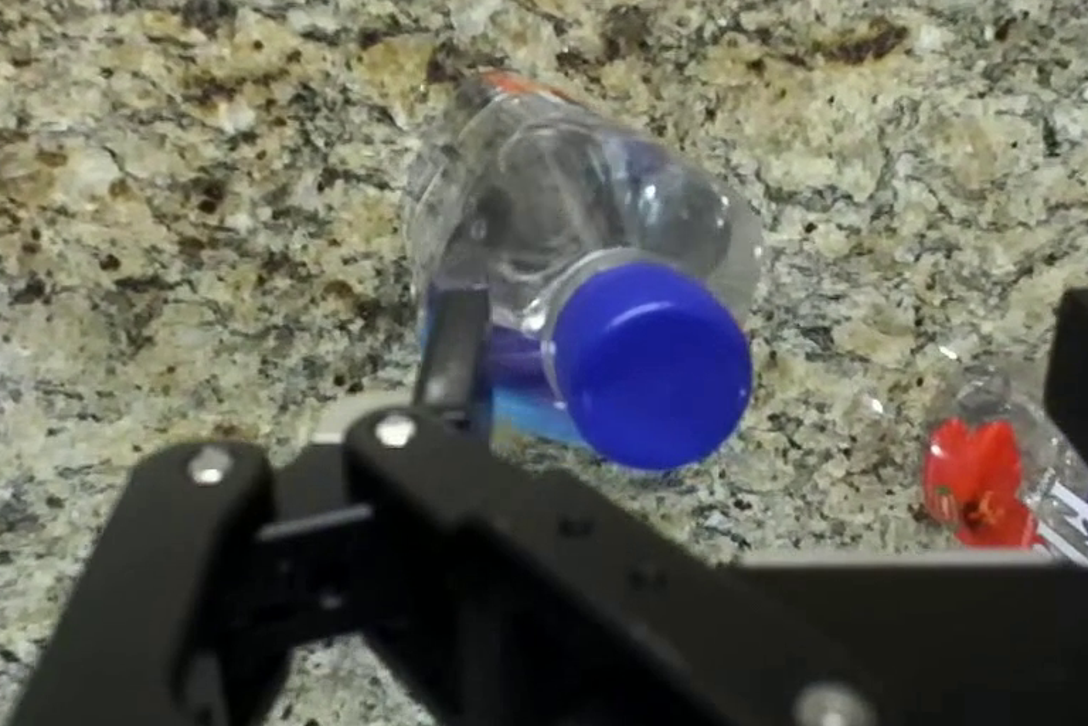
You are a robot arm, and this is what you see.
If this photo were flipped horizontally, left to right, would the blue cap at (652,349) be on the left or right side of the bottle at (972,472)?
Right.
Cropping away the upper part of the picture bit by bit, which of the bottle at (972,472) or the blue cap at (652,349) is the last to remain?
The bottle.
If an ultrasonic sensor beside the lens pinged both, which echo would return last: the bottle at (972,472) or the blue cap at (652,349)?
The bottle.
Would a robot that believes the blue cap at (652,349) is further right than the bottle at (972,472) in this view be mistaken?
Yes.
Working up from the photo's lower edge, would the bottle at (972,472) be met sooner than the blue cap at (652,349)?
Yes.
